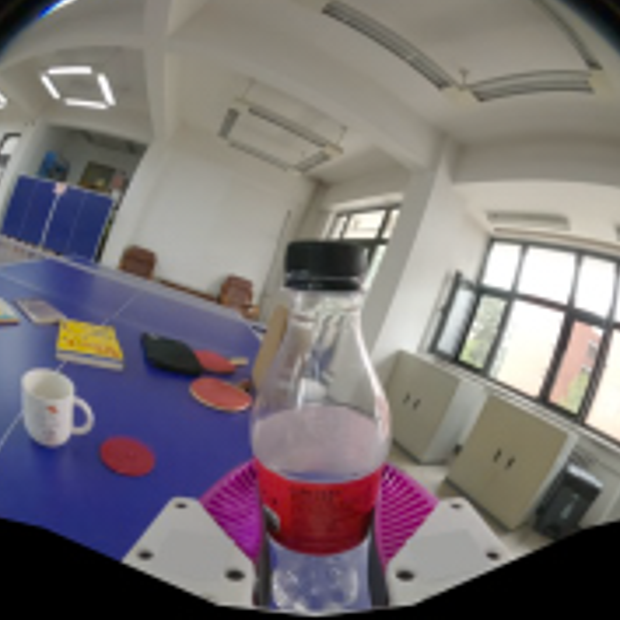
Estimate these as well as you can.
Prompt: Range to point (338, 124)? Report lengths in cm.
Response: Point (338, 124) sits about 401.1 centimeters away.

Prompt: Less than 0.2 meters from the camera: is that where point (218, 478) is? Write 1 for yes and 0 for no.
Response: 0

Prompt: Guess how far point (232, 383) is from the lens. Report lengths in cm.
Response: It's about 85.2 centimeters away.

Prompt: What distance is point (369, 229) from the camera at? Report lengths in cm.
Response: The camera is 536.8 centimeters from point (369, 229).

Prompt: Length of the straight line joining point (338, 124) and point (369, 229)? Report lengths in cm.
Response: I get 203.1 centimeters.

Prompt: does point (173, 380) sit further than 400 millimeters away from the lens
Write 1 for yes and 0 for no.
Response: 1

